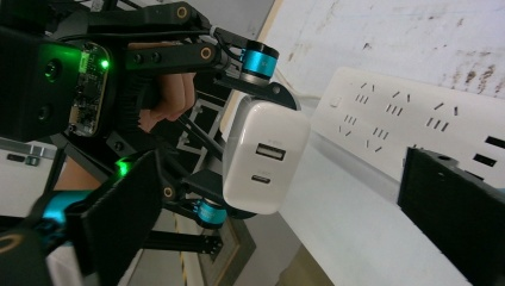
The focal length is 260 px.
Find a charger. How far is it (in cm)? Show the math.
Pixel: (268, 159)
Edge pixels: (245, 210), (278, 105)
Apparent span = √((278 − 245)² + (210 − 105)²) = 110 px
Actual span ≈ 4.8 cm
Depth = focal length × actual span / apparent span = 260 × 4.8 / 110 = 11.3 cm
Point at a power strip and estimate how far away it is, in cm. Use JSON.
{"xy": [418, 119], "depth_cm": 22.4}
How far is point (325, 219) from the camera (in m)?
0.310
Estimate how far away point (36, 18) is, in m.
0.109
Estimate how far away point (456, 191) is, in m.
0.073
